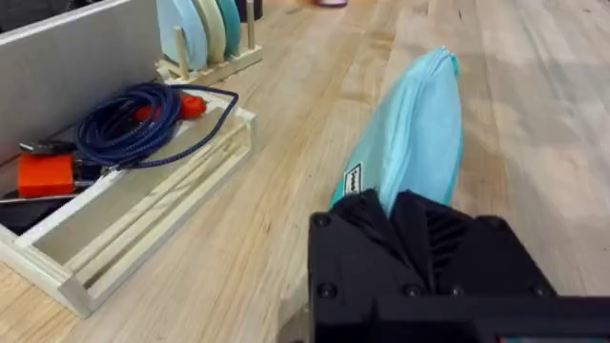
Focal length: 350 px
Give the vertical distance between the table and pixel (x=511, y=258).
4.9 inches
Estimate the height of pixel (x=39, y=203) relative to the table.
1.2 inches
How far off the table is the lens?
8.6 inches
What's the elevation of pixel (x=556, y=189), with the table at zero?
0.0 inches
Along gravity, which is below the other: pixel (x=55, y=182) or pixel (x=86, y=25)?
pixel (x=55, y=182)
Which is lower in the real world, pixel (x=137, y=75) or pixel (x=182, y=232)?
pixel (x=182, y=232)
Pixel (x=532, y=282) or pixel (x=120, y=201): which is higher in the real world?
pixel (x=532, y=282)
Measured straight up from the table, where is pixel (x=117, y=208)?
0.7 inches
